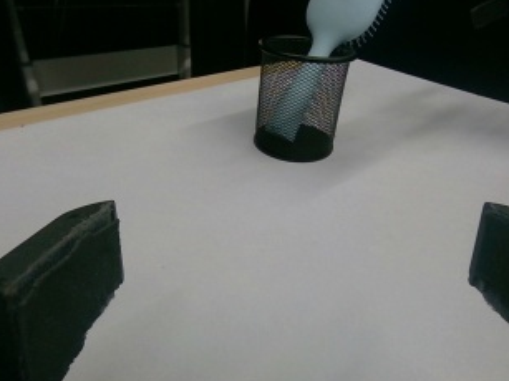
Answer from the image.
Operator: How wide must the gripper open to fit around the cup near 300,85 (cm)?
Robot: About 7.5 centimetres across.
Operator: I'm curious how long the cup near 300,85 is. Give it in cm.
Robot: Estimated 12.8 centimetres.
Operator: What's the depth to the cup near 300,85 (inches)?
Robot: 12.1 inches from the camera.
